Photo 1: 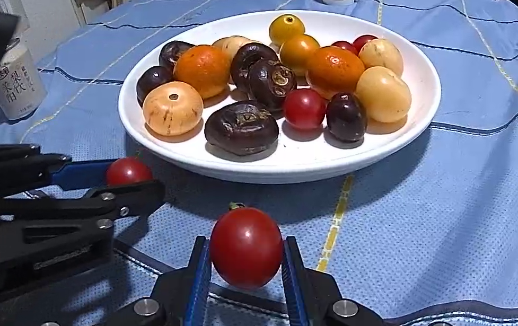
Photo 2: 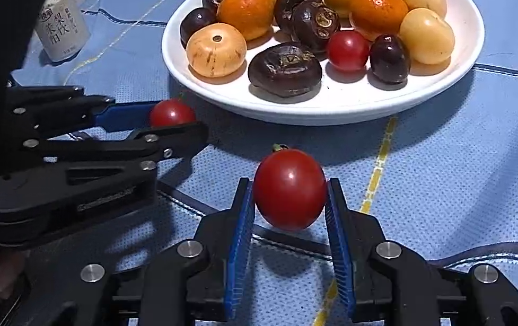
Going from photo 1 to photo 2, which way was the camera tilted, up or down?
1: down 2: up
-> 1: down
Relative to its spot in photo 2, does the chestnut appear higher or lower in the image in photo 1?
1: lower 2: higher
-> 1: lower
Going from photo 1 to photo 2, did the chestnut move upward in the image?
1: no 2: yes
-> 2: yes
